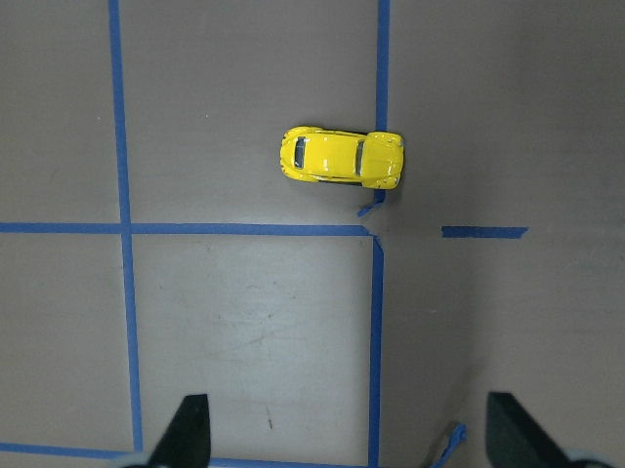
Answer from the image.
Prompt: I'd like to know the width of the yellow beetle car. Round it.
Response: 4 cm.

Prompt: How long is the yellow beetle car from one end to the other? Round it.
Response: 11 cm.

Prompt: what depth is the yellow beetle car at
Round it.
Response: 37 cm.

